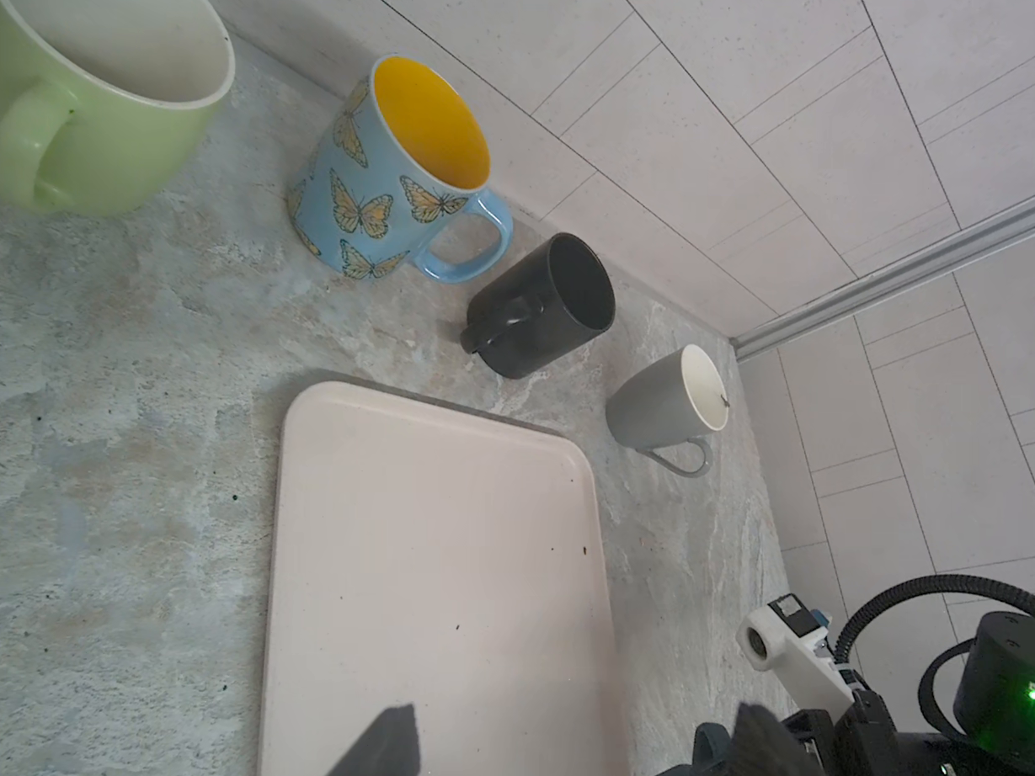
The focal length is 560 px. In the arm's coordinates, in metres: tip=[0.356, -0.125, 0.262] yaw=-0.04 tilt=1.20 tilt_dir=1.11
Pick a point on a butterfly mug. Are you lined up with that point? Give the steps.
Butterfly mug: at (397, 172)
Spot straight below the gripper: (140, 768)
Error right in the picture ≈ 0.005 m
Error up in the picture ≈ 0.271 m
Picture right, in the arm's axes = (cos(yaw), sin(yaw)) = (cos(-0.04), sin(-0.04)) = (0.999, -0.040)
Picture up, in the arm's axes = (-sin(yaw), cos(yaw)) = (0.040, 0.999)
Move = error right · picture right + error up · picture up = 0.005 · (0.999, -0.040) + 0.271 · (0.040, 0.999) = (0.016, 0.271) m
New position = tip + move = (0.356, -0.125) + (0.016, 0.271) = (0.372, 0.146) m
Length of the move = √(0.016² + 0.271²) = 0.271 m
Lined up (within 0.02 m)? 0.271 ≥ 0.02, so no
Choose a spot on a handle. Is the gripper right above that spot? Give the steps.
Handle: at (32, 123)
Spot straight below the gripper: (140, 768)
Error right in the picture ≈ -0.122 m
Error up in the picture ≈ 0.186 m
Picture right, in the arm's axes = (cos(yaw), sin(yaw)) = (cos(-0.04), sin(-0.04)) = (0.999, -0.040)
Picture up, in the arm's axes = (-sin(yaw), cos(yaw)) = (0.040, 0.999)
Move = error right · picture right + error up · picture up = -0.122 · (0.999, -0.040) + 0.186 · (0.040, 0.999) = (-0.114, 0.191) m
New position = tip + move = (0.356, -0.125) + (-0.114, 0.191) = (0.242, 0.066) m
Length of the move = √((-0.114)² + 0.191²) = 0.222 m
Lined up (within 0.02 m)? 0.222 ≥ 0.02, so no
